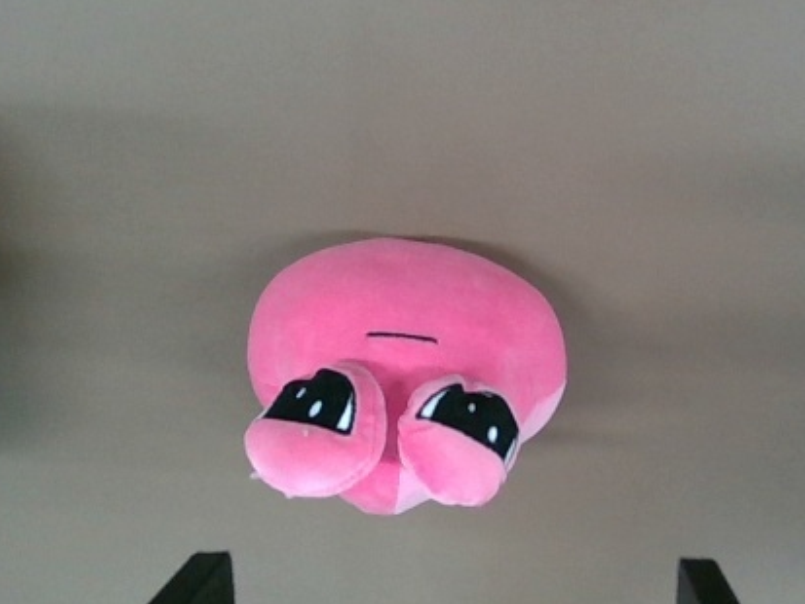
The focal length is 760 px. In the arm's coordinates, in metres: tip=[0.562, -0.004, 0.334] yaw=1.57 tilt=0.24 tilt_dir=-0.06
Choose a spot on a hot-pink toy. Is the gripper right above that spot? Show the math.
Hot-pink toy: at (406, 359)
Where the gripper would land: (498, 208)
Gap right in the picture: about -0.041 m
Gap up in the picture: about -0.040 m
Picture right, in the arm's axes = (cos(yaw), sin(yaw)) = (cos(1.57), sin(1.57)) = (0.001, 1.000)
Picture up, in the arm's axes = (-sin(yaw), cos(yaw)) = (-1.000, 0.001)
Move = gap right * picture right + gap up * picture up = -0.041 * (0.001, 1.000) + (-0.040) * (-1.000, 0.001) = (0.040, -0.041) m
Target = tip + move = (0.562, -0.004) + (0.040, -0.041) = (0.602, -0.045) m
Length of the move = sqrt(0.040^2 + (-0.041)^2) = 0.057 m
Lined up (within 0.02 m)? 0.057 >= 0.02, so no
